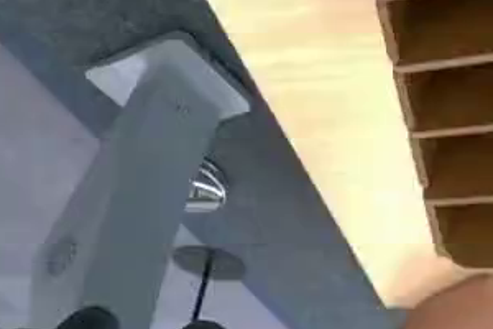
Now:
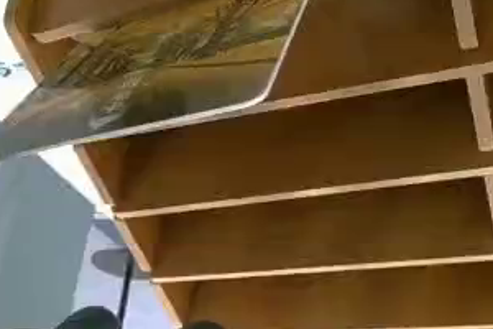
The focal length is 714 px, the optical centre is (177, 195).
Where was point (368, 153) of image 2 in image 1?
out of view
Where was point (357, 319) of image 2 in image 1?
out of view
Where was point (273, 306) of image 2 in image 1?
out of view
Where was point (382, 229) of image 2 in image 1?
out of view
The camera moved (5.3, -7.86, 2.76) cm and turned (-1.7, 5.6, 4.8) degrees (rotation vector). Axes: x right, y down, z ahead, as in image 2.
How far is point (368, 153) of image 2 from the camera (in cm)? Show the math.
Same point in image 1: out of view, so can't triangulate
Depth ~ 16.9 cm
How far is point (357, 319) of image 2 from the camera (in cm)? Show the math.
Same point in image 1: out of view, so can't triangulate
Depth ~ 20.1 cm
